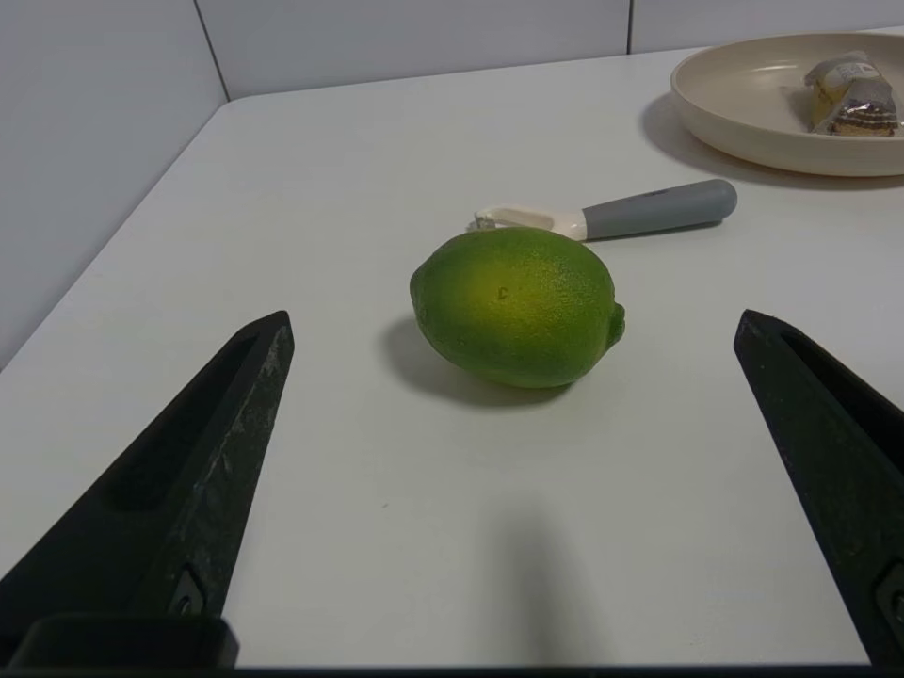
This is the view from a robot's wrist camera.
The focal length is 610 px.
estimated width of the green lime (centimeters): 8.0
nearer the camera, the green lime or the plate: green lime
